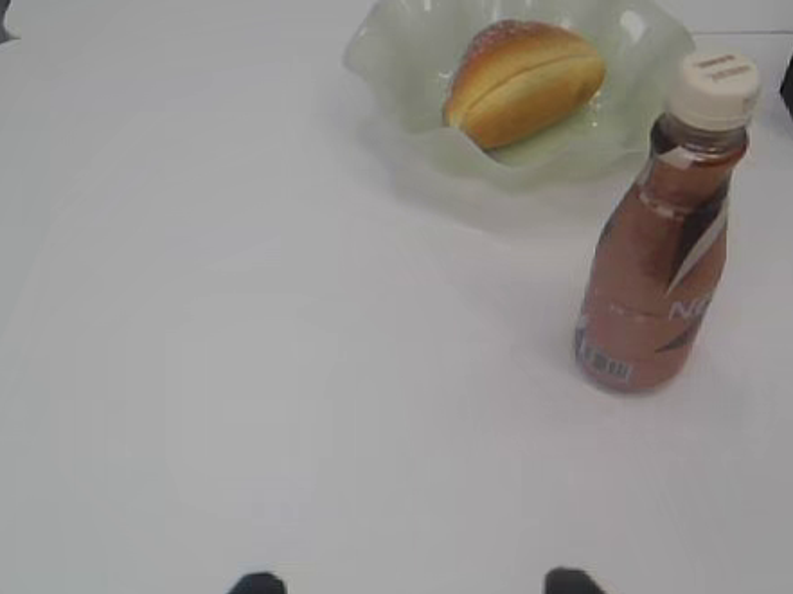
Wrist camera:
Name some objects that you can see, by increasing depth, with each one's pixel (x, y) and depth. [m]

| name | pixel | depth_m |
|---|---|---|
| brown bottle | [657, 269] | 0.374 |
| bread roll | [516, 80] | 0.532 |
| pale green bowl | [407, 51] | 0.568 |

